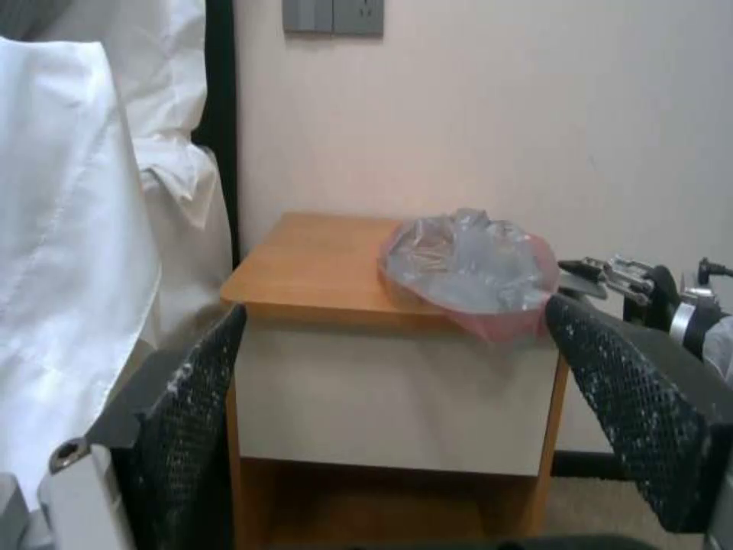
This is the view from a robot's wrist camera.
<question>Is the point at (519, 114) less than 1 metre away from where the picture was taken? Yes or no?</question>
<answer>Yes</answer>
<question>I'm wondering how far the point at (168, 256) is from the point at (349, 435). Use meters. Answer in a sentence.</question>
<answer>As the crow flies, the point at (349, 435) to the point at (168, 256) is 0.273 metres.</answer>
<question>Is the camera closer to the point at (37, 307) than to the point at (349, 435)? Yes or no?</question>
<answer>Yes</answer>
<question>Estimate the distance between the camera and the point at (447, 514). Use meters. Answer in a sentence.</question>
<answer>The range from the camera to the point at (447, 514) is 0.680 metres.</answer>
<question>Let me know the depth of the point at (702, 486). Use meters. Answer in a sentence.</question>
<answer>The point at (702, 486) is at a depth of 0.072 metres.</answer>
